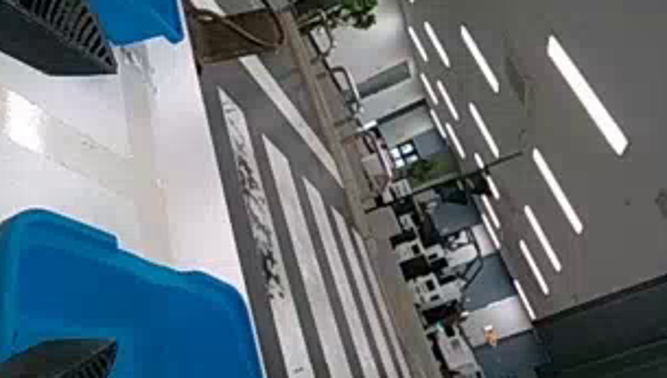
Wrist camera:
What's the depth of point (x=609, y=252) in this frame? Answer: approximately 219.5 inches
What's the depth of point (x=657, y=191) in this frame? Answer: approximately 158.1 inches
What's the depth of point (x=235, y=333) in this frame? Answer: approximately 15.3 inches
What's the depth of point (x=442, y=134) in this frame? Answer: approximately 308.2 inches
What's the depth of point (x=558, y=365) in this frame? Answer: approximately 55.9 inches
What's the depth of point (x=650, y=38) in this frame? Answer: approximately 129.4 inches
